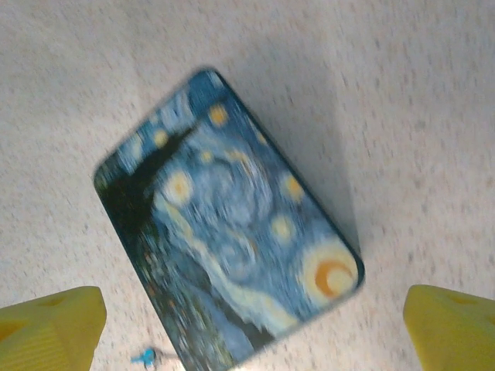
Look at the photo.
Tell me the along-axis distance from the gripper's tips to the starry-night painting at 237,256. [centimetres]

about 7.8 centimetres

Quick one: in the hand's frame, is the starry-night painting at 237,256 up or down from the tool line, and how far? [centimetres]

down by 4.6 centimetres

